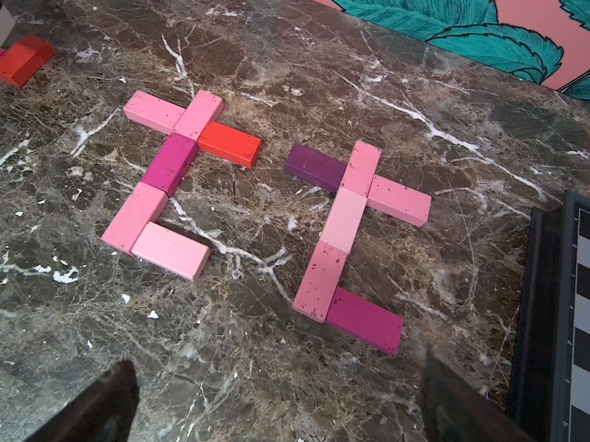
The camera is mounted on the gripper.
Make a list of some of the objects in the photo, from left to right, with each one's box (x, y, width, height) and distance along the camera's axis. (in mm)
light pink block: [102, 183, 66, 71], 262 mm
light pink block: [124, 91, 61, 44], 306 mm
light pink block: [131, 222, 79, 59], 247 mm
purple block: [141, 133, 57, 65], 280 mm
light pink block: [173, 90, 50, 51], 310 mm
red block: [197, 122, 64, 47], 294 mm
purple block: [284, 143, 63, 50], 291 mm
light pink block: [292, 241, 56, 82], 240 mm
light pink block: [319, 188, 48, 66], 265 mm
light pink block: [325, 287, 79, 68], 234 mm
light pink block: [340, 140, 41, 57], 289 mm
light pink block: [367, 175, 65, 52], 282 mm

